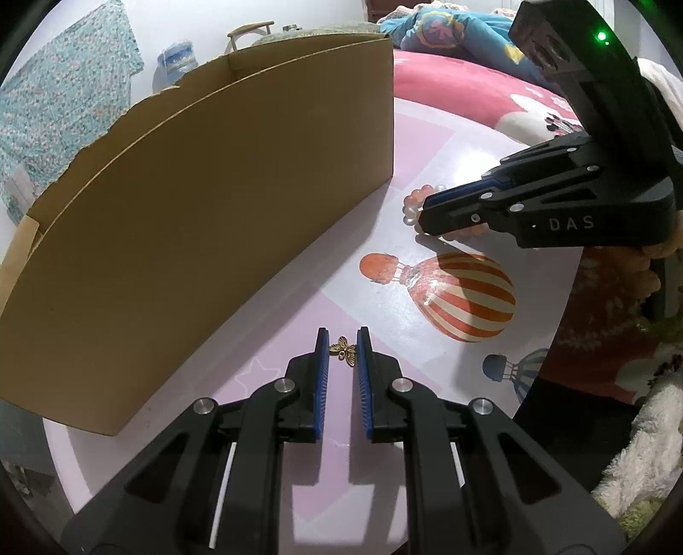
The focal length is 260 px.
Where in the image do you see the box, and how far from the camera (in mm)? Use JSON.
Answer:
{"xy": [205, 205], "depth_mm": 94}

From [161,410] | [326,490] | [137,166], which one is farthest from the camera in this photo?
[161,410]

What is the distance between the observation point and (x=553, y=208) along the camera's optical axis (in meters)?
0.074

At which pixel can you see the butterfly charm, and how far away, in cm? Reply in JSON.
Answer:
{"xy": [345, 350], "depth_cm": 12.8}

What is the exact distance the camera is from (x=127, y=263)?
0.252 ft

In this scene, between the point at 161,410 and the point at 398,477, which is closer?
the point at 398,477

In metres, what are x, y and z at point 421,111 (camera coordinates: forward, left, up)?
(0.234, -0.084, 0.174)

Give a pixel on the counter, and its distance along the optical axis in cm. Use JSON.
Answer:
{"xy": [298, 324], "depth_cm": 13.9}

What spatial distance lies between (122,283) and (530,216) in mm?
164

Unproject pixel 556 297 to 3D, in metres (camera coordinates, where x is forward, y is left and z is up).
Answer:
(0.124, -0.133, -0.015)

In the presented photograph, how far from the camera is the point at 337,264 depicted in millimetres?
157

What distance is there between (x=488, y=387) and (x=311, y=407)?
9.2cm

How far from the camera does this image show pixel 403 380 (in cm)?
7.3

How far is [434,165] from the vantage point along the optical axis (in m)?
0.192

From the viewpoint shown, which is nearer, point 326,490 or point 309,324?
point 326,490

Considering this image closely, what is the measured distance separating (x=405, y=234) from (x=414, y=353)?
75mm

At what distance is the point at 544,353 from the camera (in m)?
0.110

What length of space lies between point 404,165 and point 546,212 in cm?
14.0

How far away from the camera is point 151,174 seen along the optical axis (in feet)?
0.225

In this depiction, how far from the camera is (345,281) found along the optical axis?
15.0cm
